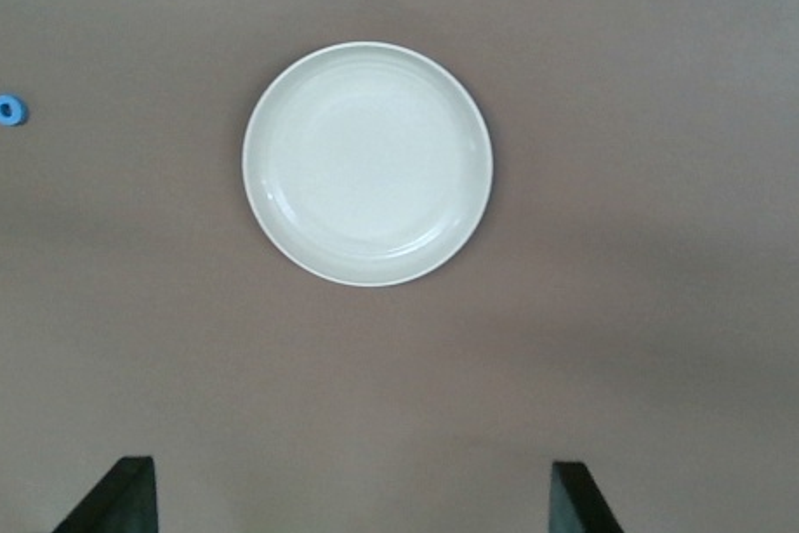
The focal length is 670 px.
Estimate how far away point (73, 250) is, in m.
0.59
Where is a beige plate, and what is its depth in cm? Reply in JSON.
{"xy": [365, 162], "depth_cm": 55.5}
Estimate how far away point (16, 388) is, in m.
0.64
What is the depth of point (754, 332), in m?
0.59
